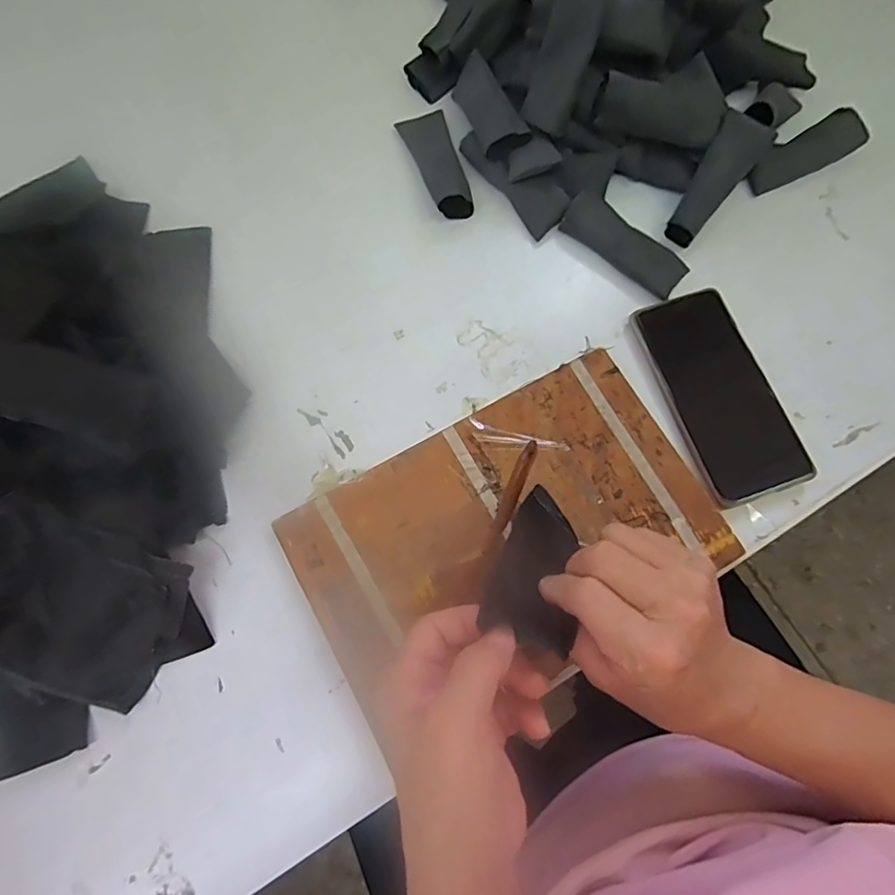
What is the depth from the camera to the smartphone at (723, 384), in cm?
40.9
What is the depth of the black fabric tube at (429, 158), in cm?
45.7
